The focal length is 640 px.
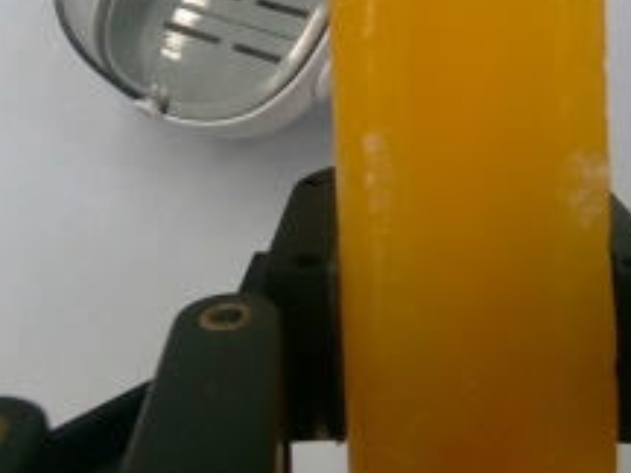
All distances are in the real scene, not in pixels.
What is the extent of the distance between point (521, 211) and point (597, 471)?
0.112 feet

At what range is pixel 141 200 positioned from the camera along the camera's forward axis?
0.250 m

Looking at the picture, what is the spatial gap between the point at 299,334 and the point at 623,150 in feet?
0.594

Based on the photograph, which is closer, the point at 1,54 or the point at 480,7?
the point at 480,7

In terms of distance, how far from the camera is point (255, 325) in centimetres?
7.7

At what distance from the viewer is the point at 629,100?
0.717 feet

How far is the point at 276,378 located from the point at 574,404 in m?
0.037

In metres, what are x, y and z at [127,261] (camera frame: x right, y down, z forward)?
(-0.069, 0.009, 0.248)

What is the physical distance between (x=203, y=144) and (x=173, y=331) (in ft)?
0.589

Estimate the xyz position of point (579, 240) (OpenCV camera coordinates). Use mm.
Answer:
(32, 1, 74)

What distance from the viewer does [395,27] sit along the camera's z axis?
7.5 centimetres

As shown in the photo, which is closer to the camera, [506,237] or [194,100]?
[506,237]

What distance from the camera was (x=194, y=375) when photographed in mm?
68

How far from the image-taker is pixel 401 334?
7.6cm

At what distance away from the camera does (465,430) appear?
0.076 metres

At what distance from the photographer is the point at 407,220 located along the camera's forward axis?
2.97 inches

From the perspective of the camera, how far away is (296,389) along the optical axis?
85mm

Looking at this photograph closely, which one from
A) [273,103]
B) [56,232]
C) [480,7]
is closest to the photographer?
[480,7]

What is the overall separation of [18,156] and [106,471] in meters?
0.217

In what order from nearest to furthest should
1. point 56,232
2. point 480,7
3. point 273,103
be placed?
point 480,7 < point 273,103 < point 56,232

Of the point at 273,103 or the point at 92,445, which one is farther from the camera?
the point at 273,103

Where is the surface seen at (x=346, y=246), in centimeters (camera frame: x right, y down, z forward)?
(0.4, 0.1, 7.9)

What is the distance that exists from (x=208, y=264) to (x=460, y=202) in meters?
0.177
